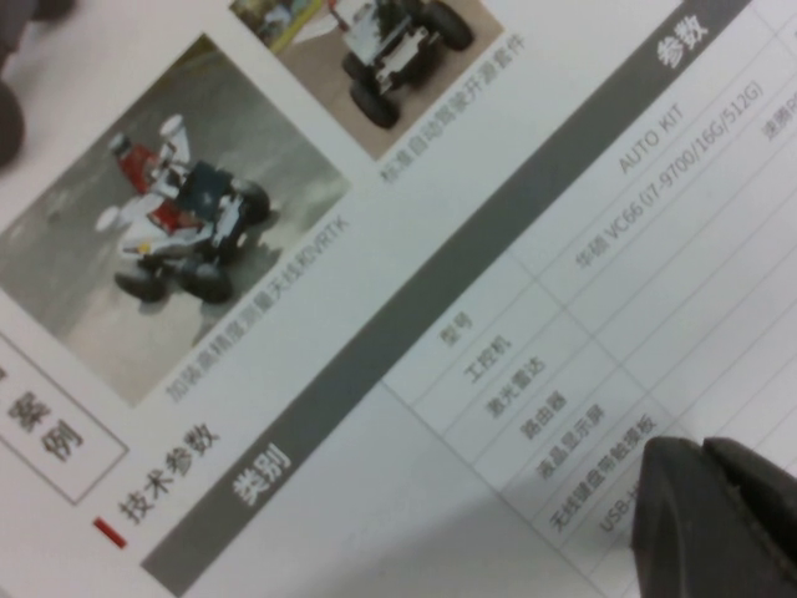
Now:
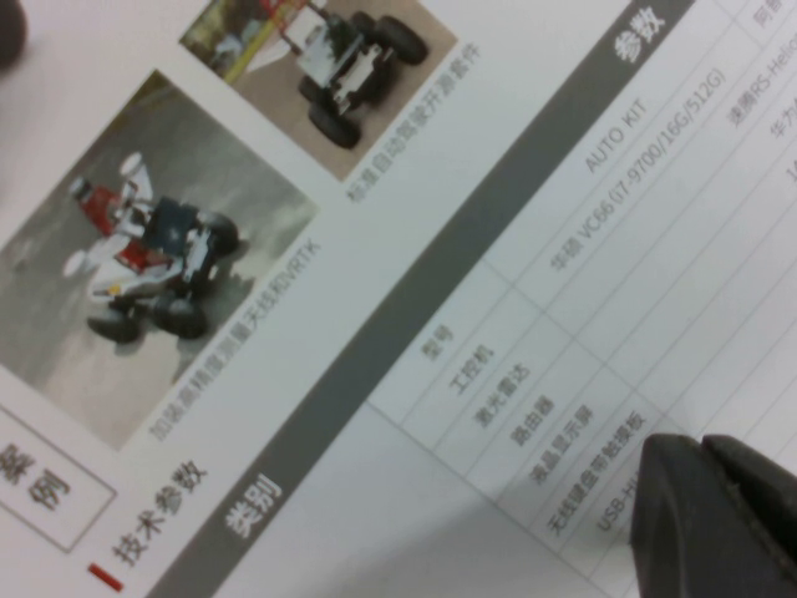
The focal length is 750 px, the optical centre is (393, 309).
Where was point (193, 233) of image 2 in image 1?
[226, 199]
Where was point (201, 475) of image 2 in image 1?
[213, 439]
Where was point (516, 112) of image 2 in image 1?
[554, 107]
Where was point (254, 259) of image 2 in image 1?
[283, 230]
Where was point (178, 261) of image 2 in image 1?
[209, 225]
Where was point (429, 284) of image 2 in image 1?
[453, 270]
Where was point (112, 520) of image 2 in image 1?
[122, 475]
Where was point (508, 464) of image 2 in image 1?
[517, 455]
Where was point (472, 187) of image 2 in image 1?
[505, 178]
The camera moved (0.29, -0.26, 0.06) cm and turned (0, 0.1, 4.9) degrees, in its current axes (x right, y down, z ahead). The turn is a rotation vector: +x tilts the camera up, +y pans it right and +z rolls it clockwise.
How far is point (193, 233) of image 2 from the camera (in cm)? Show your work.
In image 1: (226, 199)
Lens distortion: small
Corrected for the turn = (226, 199) rotated by (0, -0.1, -4.9) degrees = (216, 214)
Disparity in x = 216 - 193 = 23 px
Pixels from centre = 216 - 393 = -177 px
Depth = (focal length · move right - pixels from centre · move ahead) / disparity = (750 · 0.29 - (-177) · 0.06) / 23 = (217.5 - (-10.62)) / 23 = 228.12 / 23 = 9.9 cm
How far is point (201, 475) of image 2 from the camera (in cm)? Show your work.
In image 1: (213, 439)
Lens distortion: small
Corrected for the turn = (213, 439) rotated by (0, -0.1, -4.9) degrees = (223, 454)
Disparity in x = 223 - 201 = 22 px
Pixels from centre = 223 - 393 = -170 px
Depth = (focal length · move right - pixels from centre · move ahead) / disparity = (750 · 0.29 - (-170) · 0.06) / 22 = (217.5 - (-10.2)) / 22 = 227.7 / 22 = 10.3 cm
